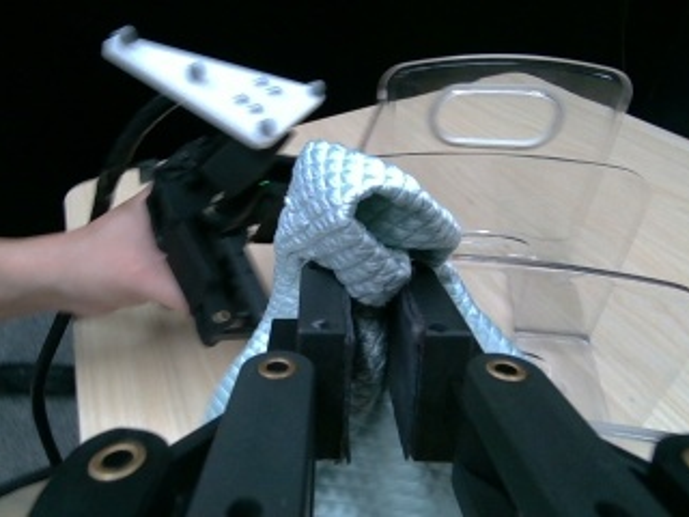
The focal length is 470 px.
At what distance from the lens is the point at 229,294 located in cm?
20.9

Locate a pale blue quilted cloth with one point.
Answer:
(367, 220)

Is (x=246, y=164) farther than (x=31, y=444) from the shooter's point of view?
No

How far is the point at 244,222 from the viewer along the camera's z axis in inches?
9.37

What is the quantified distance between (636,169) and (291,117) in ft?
1.32

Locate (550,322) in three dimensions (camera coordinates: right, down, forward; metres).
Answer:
(0.136, 0.042, 0.320)

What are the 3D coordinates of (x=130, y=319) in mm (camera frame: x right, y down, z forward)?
(-157, 45, 334)

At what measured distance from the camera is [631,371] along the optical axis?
29.5cm

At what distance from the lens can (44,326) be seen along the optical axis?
3.891 ft

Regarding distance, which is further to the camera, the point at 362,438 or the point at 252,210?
the point at 252,210

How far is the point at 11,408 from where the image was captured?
1.00 m

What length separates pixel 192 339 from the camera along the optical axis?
0.32m

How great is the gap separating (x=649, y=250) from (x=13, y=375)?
3.947 ft

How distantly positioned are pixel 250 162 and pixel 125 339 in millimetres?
188

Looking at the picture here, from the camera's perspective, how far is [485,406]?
0.205ft

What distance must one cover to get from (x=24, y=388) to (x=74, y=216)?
2.659 feet

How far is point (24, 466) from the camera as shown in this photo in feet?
2.96

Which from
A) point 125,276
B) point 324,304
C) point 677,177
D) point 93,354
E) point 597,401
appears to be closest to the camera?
point 324,304
